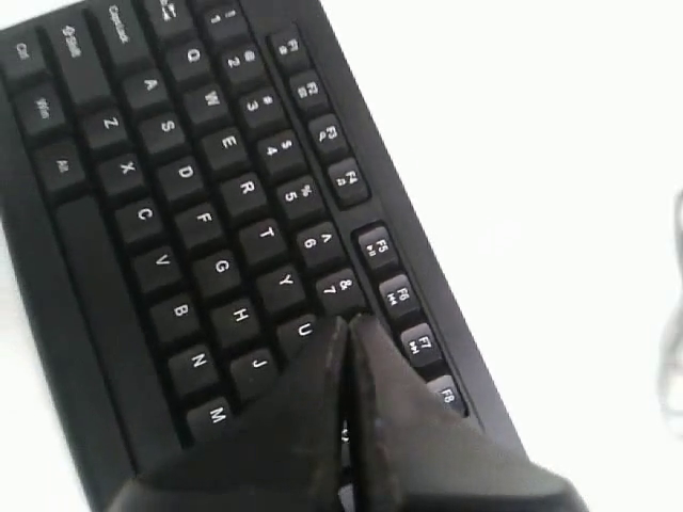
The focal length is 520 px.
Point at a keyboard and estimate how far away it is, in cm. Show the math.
Location: (192, 212)
Opposite edges: (28, 312), (404, 193)
Apparent span = sqrt((404 - 28)^2 + (312 - 193)^2) = 394 px
True span: about 14.3 cm
Distance from the camera = focal length * true span / apparent span = 520 * 14.3 / 394 = 18.9 cm
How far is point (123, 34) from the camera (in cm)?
20.3
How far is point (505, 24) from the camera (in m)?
0.233
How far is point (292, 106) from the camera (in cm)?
20.2
